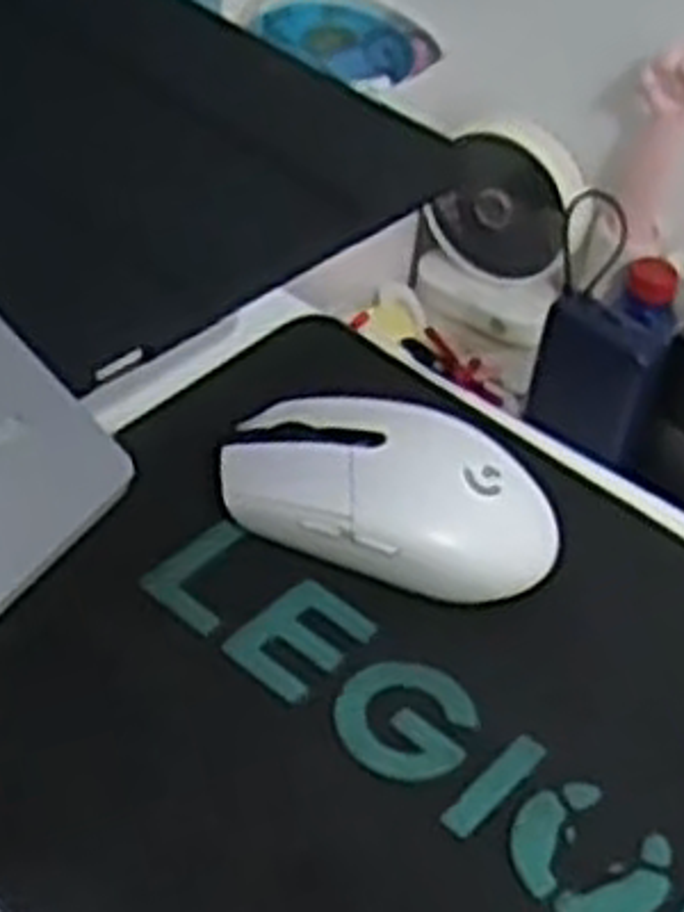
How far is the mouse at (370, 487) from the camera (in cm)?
49.4
